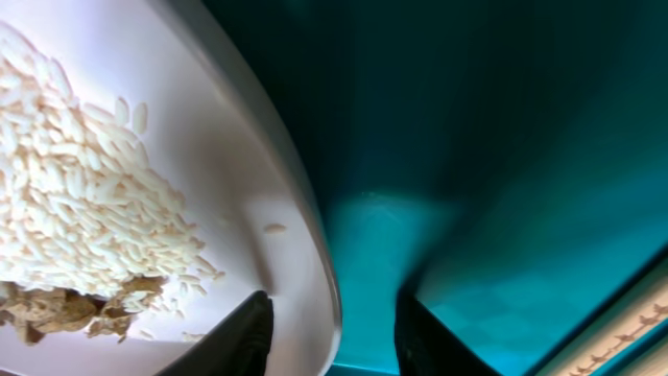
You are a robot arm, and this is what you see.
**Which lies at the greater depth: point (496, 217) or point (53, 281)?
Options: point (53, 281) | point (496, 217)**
point (53, 281)

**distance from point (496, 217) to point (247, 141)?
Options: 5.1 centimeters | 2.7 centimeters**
5.1 centimeters

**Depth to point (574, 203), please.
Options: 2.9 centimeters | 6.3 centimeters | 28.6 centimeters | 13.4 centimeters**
6.3 centimeters

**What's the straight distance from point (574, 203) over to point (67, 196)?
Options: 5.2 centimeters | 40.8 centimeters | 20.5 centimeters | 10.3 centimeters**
10.3 centimeters

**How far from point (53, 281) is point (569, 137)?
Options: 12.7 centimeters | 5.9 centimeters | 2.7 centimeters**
12.7 centimeters

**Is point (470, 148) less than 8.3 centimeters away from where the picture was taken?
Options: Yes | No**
Yes

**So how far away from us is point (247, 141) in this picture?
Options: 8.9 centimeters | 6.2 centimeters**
6.2 centimeters

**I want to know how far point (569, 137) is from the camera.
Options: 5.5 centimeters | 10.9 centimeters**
5.5 centimeters

